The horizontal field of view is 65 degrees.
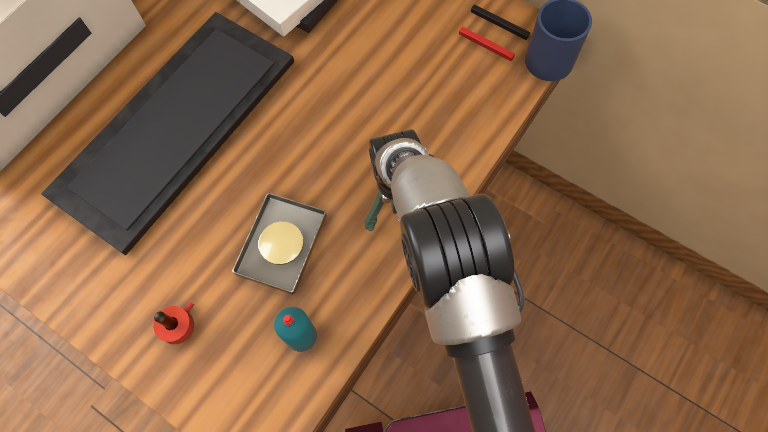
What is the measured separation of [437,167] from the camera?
69.0cm

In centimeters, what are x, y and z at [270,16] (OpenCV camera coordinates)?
(-25.2, -44.3, 133.4)

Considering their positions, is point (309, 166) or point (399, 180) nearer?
point (399, 180)

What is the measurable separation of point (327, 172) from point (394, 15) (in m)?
0.434

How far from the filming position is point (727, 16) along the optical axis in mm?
1145

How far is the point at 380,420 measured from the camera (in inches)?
70.17

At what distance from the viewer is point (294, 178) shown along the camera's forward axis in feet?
4.148

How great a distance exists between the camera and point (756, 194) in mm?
1489

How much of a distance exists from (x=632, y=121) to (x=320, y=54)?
31.88 inches

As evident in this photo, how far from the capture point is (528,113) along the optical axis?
4.294ft

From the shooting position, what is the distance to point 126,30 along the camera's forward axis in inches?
54.25

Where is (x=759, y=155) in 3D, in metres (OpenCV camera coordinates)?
(0.863, -0.139, 1.380)

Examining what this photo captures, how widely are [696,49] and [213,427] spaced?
3.979 feet

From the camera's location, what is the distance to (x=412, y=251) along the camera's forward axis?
0.592m

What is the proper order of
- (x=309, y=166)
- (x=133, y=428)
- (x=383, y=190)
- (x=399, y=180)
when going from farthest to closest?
(x=133, y=428) > (x=309, y=166) > (x=383, y=190) > (x=399, y=180)

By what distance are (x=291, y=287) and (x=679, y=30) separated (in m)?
0.946

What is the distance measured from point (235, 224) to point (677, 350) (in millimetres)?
1403

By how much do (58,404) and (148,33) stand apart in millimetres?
1165

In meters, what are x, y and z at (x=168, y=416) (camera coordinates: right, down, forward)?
(-0.392, 0.365, 1.092)

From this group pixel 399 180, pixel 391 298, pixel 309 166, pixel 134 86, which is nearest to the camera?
pixel 399 180

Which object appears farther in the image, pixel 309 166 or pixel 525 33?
pixel 525 33

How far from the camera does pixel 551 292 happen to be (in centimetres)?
191.3

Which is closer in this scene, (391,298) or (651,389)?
(391,298)
